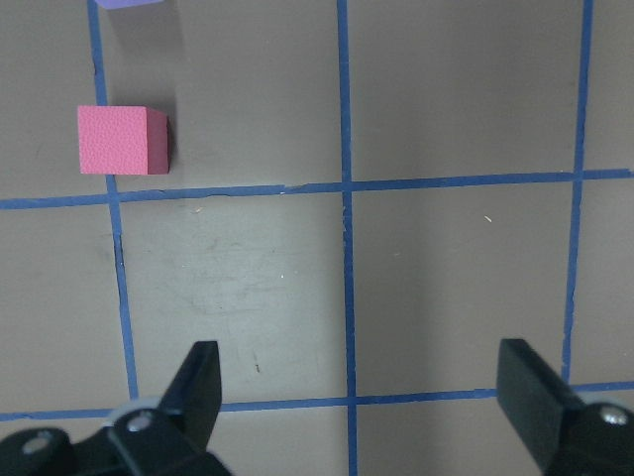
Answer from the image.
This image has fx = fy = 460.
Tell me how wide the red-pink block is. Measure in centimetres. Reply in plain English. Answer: For the red-pink block, the width is 7.6 cm.
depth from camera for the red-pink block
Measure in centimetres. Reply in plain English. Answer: The depth of the red-pink block is 40.6 cm.
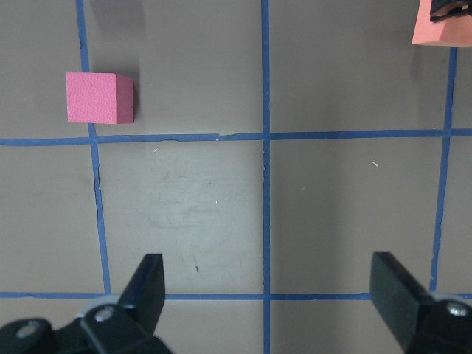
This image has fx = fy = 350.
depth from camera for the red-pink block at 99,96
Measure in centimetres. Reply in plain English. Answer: The depth of the red-pink block at 99,96 is 40.8 cm.
